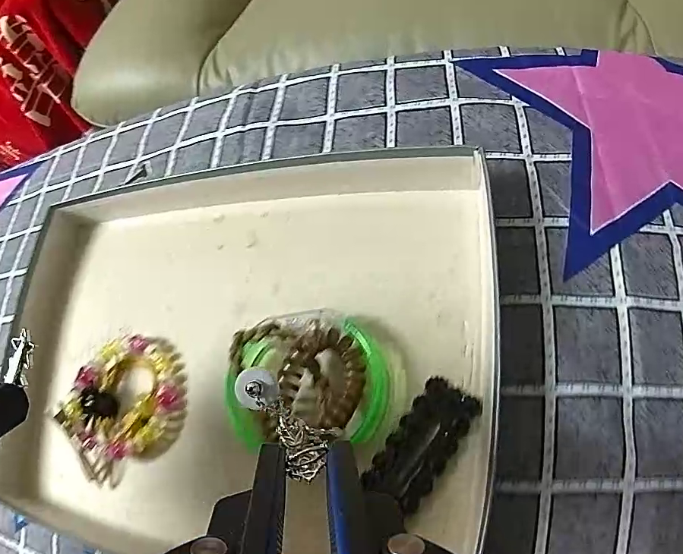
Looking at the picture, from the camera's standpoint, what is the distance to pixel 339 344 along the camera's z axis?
8.09 inches

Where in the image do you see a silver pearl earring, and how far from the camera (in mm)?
[295, 430], 130 mm

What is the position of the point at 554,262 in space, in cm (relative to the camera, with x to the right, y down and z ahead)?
(10.5, -0.9, 21.3)

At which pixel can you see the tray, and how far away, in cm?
[237,218], 27.2 cm

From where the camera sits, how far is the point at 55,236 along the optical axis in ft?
0.956

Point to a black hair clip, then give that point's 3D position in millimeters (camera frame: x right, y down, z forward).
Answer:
(425, 430), at (37, 65, 191)

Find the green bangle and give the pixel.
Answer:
(375, 370)

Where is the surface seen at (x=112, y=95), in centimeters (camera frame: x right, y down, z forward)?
(-30.2, -25.9, 55.0)

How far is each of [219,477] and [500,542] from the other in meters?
0.138

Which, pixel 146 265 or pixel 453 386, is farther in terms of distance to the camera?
pixel 146 265

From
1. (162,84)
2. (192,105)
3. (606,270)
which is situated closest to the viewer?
(606,270)

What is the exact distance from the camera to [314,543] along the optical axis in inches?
7.35

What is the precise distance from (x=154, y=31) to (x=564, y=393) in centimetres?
63.6

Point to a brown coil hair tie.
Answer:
[321, 362]

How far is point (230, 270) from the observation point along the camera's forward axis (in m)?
0.258

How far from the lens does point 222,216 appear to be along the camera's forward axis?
276mm

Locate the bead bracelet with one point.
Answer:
(132, 393)

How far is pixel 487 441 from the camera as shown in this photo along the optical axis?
0.166 meters

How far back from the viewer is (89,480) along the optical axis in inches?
8.98

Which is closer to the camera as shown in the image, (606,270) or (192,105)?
(606,270)

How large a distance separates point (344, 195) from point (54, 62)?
0.760 meters

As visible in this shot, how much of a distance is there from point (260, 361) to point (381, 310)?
0.063m

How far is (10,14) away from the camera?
21.76 inches
